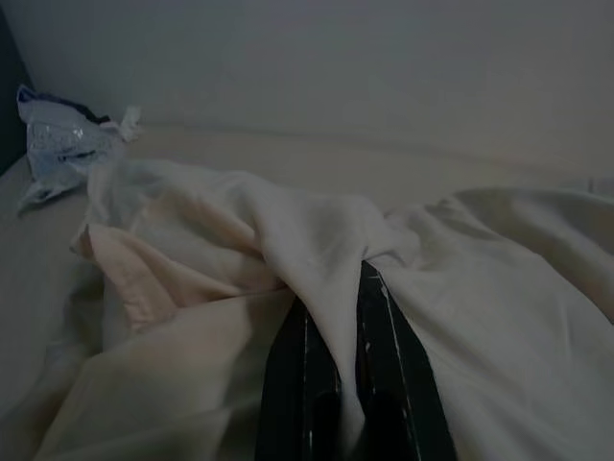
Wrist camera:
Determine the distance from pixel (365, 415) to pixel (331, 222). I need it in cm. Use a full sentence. A straight line from pixel (365, 415) to pixel (331, 222) would be 6.0 centimeters long.
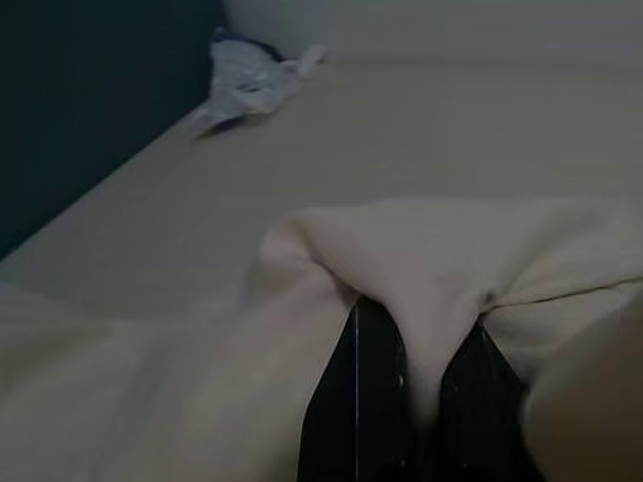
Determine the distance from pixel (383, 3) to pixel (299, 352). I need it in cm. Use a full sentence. A straight line from pixel (383, 3) to pixel (299, 352) would be 92.3 centimeters long.
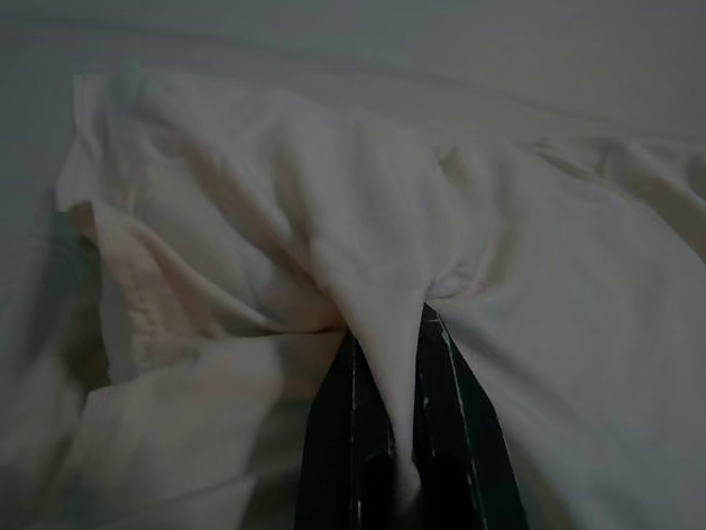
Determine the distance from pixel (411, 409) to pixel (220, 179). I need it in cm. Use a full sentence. A straight line from pixel (411, 409) to pixel (220, 179) would be 9.7 centimeters long.
